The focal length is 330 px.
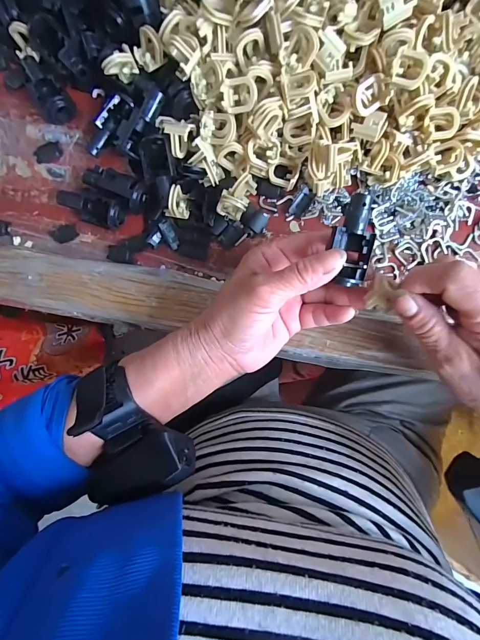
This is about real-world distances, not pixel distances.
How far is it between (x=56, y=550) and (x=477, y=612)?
19.7 centimetres

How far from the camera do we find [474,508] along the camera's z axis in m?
0.217

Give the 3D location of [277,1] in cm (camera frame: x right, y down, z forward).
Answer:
(2.5, -21.5, 22.5)

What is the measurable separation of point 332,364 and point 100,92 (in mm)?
306

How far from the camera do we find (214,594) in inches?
5.71

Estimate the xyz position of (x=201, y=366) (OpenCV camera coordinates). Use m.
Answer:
(-0.025, 0.030, 0.217)

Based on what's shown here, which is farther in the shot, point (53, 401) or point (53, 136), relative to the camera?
point (53, 136)

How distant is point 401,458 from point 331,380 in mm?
139

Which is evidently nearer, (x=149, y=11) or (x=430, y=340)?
(x=430, y=340)

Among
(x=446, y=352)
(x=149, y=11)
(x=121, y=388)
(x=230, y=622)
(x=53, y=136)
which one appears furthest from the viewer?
(x=53, y=136)

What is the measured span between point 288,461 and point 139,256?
209 mm

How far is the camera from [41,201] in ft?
0.955

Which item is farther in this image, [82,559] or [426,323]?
[426,323]

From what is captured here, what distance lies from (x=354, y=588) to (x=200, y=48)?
13.18 inches

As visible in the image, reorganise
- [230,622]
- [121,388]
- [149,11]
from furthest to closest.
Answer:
[149,11], [121,388], [230,622]

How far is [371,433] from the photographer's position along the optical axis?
34.9 centimetres

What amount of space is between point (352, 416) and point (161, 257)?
0.270 m

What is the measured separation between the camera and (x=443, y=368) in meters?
0.193

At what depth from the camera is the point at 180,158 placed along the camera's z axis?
0.877 ft

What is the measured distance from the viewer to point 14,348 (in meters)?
0.725

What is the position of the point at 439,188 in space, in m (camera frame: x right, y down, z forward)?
(0.165, -0.109, 0.275)

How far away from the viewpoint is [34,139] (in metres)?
0.294

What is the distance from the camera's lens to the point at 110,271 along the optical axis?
0.887 ft
